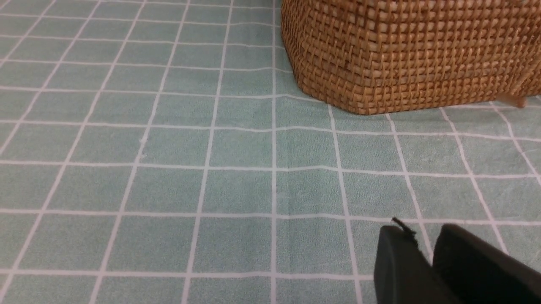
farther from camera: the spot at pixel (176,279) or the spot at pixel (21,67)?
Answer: The spot at pixel (21,67)
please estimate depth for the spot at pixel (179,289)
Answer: 20.8 cm
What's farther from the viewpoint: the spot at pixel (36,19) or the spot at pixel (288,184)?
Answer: The spot at pixel (36,19)
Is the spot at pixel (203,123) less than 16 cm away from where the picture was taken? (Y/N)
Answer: N
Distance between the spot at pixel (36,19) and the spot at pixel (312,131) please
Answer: 32.5 cm
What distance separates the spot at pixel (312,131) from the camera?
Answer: 30.2 cm
